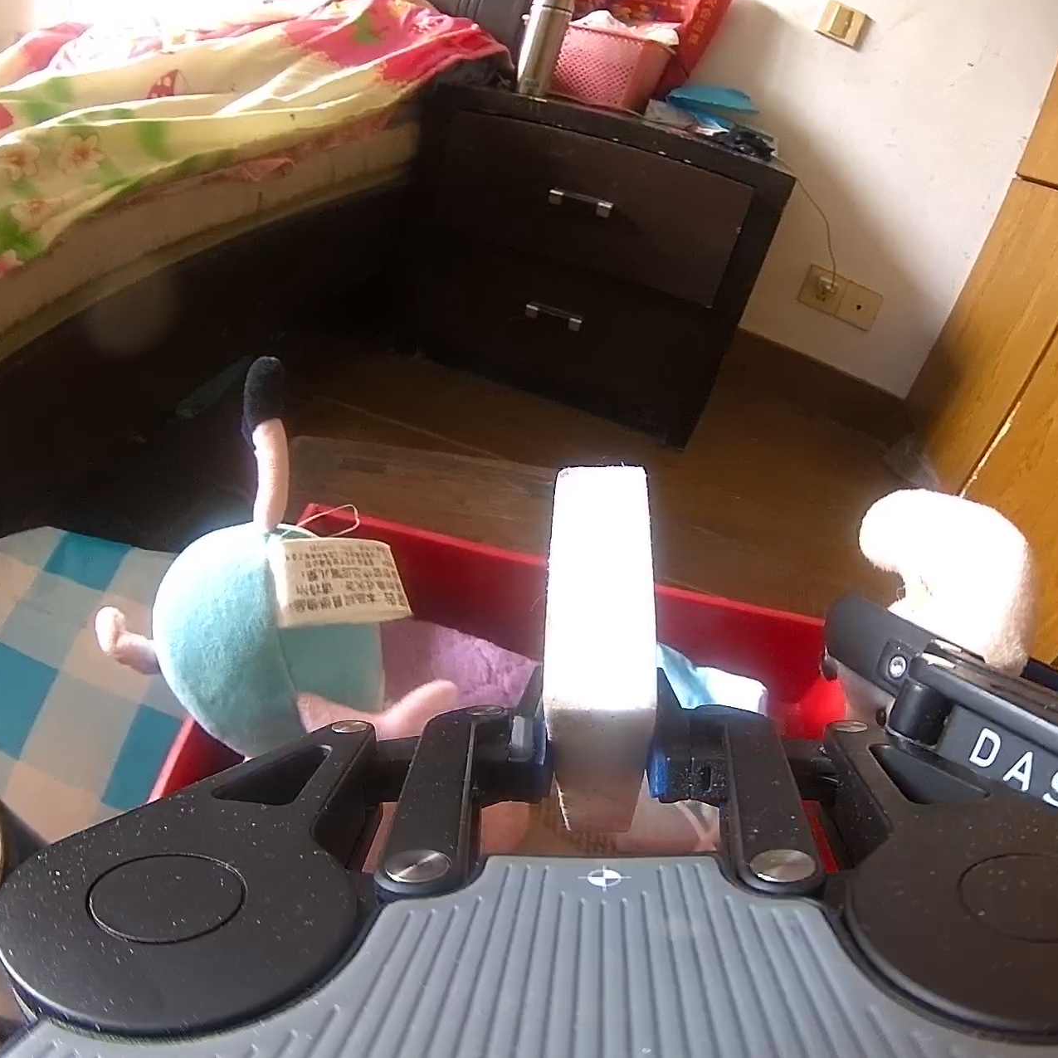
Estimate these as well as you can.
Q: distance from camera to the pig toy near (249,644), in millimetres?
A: I'd estimate 147mm.
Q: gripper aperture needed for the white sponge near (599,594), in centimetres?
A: Roughly 2.0cm.
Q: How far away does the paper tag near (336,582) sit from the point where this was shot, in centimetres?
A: I'd say 16.6cm.
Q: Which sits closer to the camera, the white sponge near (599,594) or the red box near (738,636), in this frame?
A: That would be the white sponge.
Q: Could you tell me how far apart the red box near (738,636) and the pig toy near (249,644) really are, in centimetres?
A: That's roughly 22.2cm.
